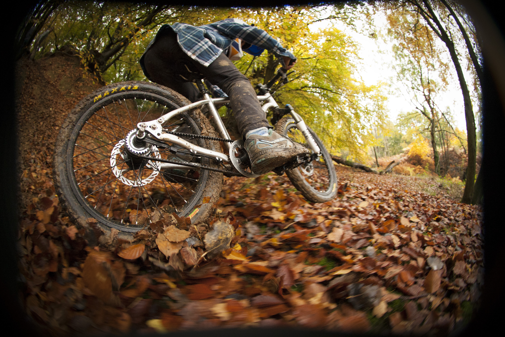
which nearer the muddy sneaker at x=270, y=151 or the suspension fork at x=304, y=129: muddy sneaker
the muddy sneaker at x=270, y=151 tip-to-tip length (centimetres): 22.6
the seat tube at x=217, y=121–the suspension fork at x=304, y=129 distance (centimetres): 60.9
